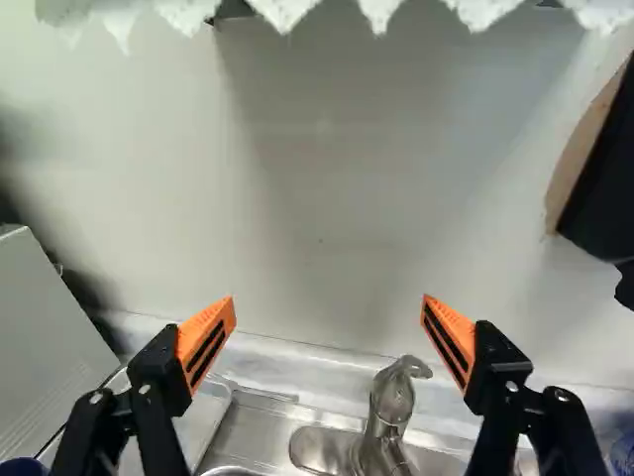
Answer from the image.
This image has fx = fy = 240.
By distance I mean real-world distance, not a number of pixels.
[request] How much distance lies between the spot at (358, 57) and the spot at (379, 40), point to point?
[reply] 0.8 inches
[request] Is it more than 7 inches from the camera to the spot at (142, 217)? True or false?
[reply] true
[request] What's the camera depth reading for the spot at (445, 315)?
[reply] 5.8 inches
[request] Taking depth into account, what's the distance between the spot at (342, 362) and the spot at (96, 42)?
[reply] 19.8 inches
[request] the spot at (96, 42) vs the spot at (379, 40), which is further away
[reply] the spot at (96, 42)
